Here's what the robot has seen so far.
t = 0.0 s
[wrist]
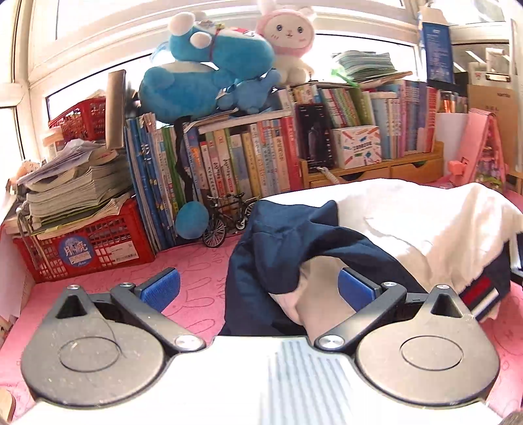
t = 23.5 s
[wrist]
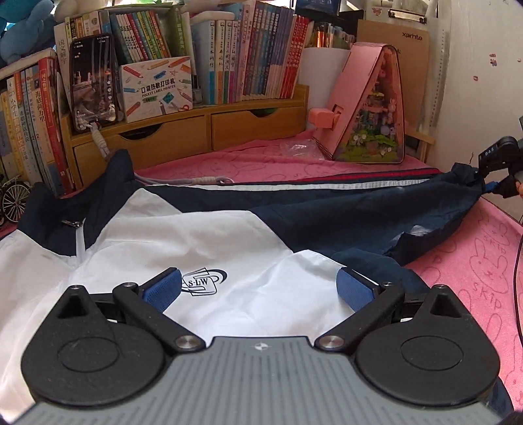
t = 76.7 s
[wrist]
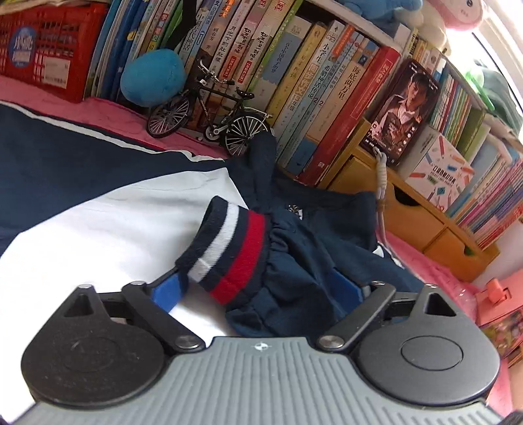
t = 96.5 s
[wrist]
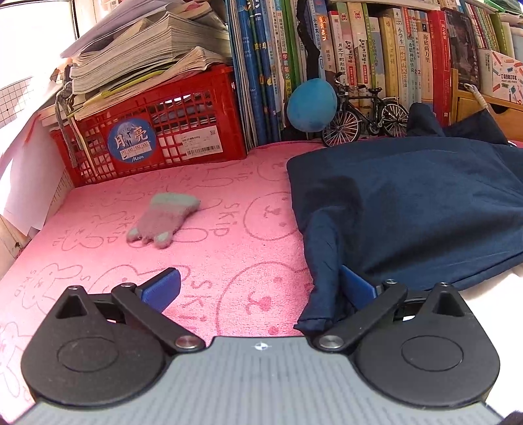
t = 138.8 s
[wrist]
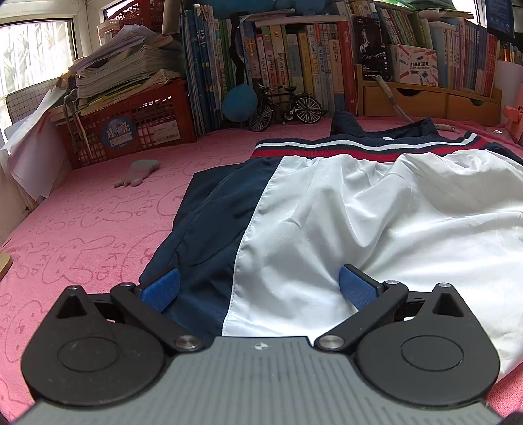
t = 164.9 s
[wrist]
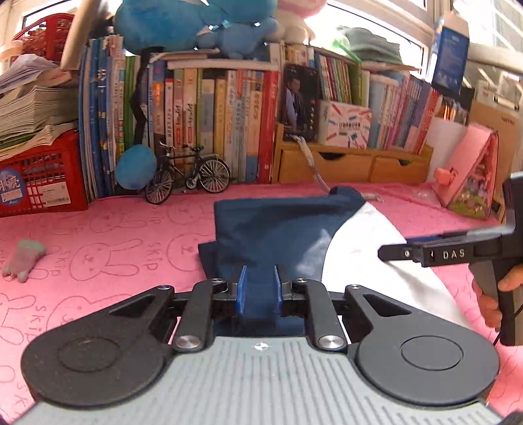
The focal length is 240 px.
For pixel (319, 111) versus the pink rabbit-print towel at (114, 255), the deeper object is pixel (319, 111).
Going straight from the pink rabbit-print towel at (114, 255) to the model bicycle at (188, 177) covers twenty-one centimetres.
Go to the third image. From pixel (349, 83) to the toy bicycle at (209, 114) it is eighteen centimetres.
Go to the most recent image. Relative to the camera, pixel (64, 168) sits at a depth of thirty-one centimetres.
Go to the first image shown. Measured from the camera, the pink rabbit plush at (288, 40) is fifty centimetres away.
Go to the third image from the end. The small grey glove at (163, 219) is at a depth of twenty-three centimetres.
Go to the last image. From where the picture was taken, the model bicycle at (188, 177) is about forty-three centimetres away.
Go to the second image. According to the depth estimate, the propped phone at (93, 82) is twenty-seven centimetres from the camera.
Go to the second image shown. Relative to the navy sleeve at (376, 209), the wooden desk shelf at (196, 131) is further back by sixteen centimetres.
